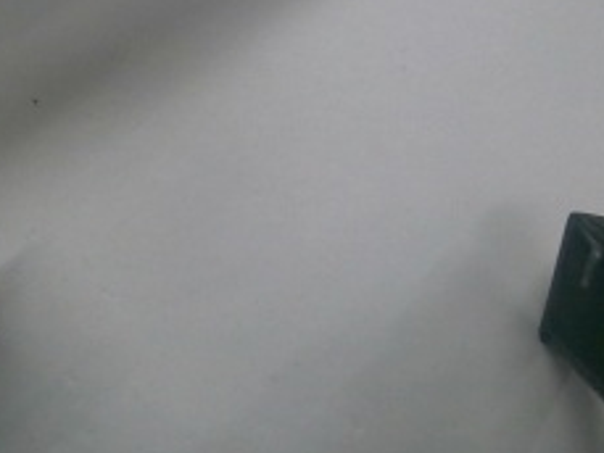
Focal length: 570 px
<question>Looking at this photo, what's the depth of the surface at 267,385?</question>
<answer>The depth is 9.6 cm.</answer>
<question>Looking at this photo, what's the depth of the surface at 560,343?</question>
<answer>The depth is 9.3 cm.</answer>
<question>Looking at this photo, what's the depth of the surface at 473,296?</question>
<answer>The depth is 10.8 cm.</answer>
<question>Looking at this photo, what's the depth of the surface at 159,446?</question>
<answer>The depth is 8.9 cm.</answer>
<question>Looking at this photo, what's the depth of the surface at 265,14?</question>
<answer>The depth is 12.8 cm.</answer>
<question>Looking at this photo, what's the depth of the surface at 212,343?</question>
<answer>The depth is 9.7 cm.</answer>
